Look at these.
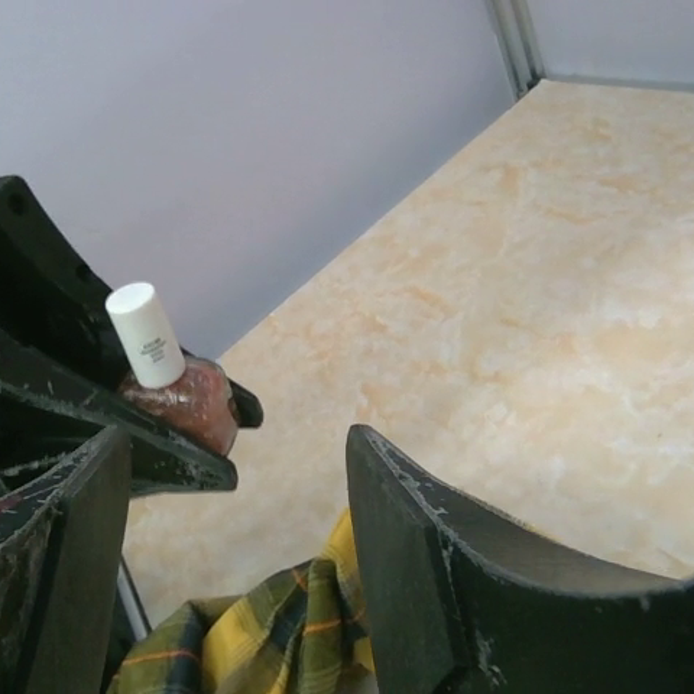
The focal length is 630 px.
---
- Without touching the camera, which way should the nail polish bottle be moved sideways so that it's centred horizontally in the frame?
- Right.
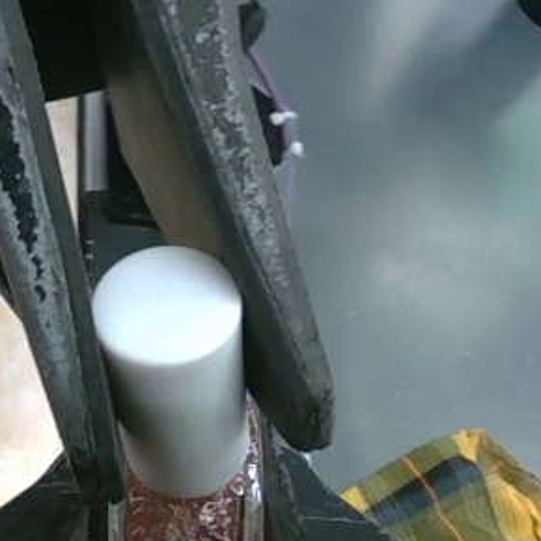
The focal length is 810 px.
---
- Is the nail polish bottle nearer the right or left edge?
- Left.
